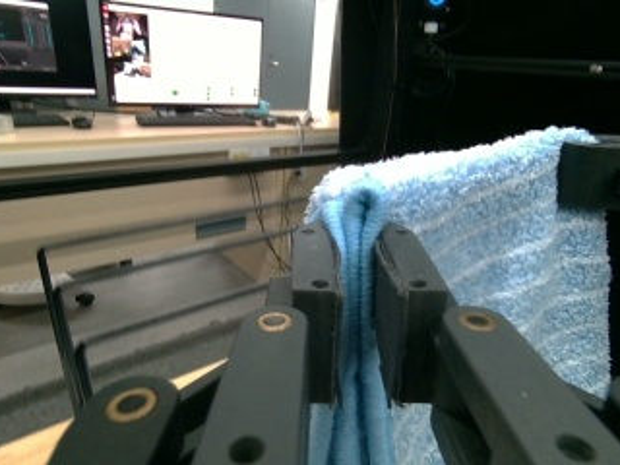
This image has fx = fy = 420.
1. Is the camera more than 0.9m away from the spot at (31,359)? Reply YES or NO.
YES
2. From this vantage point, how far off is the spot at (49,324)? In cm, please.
It's 156.9cm away.
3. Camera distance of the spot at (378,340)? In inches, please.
It's 3.6in away.
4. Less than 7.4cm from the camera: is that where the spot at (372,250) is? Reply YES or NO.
NO
